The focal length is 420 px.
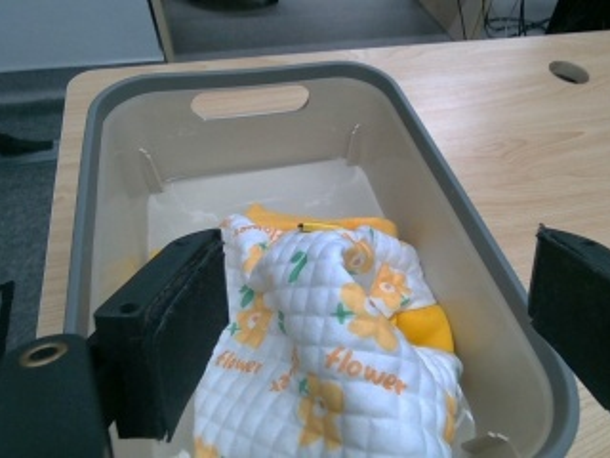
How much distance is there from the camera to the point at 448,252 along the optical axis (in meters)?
0.234

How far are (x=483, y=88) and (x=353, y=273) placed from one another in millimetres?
345

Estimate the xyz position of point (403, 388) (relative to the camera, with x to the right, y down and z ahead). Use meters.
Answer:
(0.036, 0.058, 0.148)

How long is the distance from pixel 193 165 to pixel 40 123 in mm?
1152

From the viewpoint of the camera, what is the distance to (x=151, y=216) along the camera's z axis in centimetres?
30.8

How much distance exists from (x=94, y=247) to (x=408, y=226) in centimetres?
18.6

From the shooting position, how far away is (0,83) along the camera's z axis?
126.4 cm

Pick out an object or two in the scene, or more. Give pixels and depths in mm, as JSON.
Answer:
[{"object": "crumpled white quilted cloth", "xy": [332, 334], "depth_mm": 154}, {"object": "grey plastic bin", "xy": [464, 237], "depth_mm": 218}]

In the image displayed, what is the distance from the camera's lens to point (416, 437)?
138 mm

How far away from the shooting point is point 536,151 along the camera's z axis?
0.378 m

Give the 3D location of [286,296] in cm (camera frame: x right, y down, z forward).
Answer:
(-0.7, 2.9, 17.9)

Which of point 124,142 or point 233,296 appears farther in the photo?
point 124,142

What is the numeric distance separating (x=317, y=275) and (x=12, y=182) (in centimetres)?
120.9

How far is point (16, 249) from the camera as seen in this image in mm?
990

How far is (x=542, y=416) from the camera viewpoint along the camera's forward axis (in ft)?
0.539

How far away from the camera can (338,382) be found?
0.483ft

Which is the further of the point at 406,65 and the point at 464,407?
the point at 406,65

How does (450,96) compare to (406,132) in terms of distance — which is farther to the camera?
(450,96)
